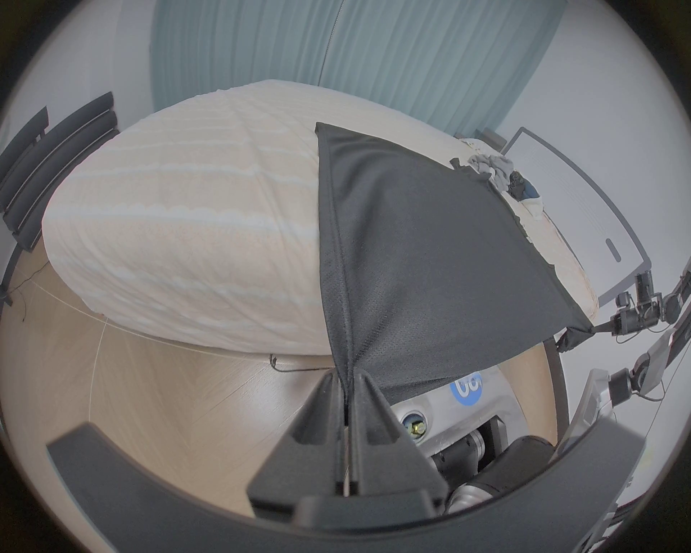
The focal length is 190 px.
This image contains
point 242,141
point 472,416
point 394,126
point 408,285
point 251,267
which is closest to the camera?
point 251,267

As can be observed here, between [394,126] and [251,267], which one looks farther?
[394,126]

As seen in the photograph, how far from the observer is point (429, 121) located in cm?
126.0

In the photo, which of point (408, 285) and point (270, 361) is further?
point (270, 361)

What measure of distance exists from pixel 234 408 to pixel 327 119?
0.762 metres

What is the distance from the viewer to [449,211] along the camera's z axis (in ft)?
0.893

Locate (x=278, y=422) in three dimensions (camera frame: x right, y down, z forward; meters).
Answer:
(-0.168, 0.371, 0.383)

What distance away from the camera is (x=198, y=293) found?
16.9 cm

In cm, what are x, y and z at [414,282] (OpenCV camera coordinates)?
(7.2, 0.6, 18.5)

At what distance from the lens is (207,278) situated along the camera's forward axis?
15.7cm

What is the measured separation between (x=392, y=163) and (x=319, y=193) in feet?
0.547

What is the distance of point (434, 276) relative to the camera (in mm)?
199

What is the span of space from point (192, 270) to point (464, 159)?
0.983m

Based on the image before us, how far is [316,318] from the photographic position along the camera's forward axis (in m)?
0.222

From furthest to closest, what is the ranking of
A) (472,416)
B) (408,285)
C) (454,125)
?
(454,125) > (472,416) > (408,285)

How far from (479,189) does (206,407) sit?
2.963 ft

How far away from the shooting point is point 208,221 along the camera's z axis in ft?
0.470

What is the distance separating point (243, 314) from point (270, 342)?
3.61 inches

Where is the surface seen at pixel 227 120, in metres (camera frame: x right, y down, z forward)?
(-0.232, -0.311, 0.261)

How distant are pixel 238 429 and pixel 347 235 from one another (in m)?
0.517

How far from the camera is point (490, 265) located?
0.255 metres

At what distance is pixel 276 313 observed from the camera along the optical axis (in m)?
0.207

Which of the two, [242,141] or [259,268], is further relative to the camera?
[242,141]
